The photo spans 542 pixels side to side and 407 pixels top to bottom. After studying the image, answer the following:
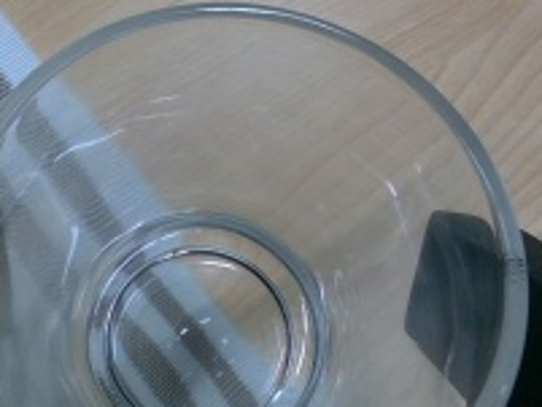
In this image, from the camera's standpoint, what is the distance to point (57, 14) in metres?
0.220

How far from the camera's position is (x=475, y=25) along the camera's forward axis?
24.5cm

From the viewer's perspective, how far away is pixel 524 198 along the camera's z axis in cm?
22.5

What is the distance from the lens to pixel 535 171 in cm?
22.9

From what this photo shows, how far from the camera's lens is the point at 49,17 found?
0.718ft

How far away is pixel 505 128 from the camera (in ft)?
0.764

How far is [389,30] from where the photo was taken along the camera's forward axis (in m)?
0.239

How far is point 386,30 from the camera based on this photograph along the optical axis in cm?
23.9
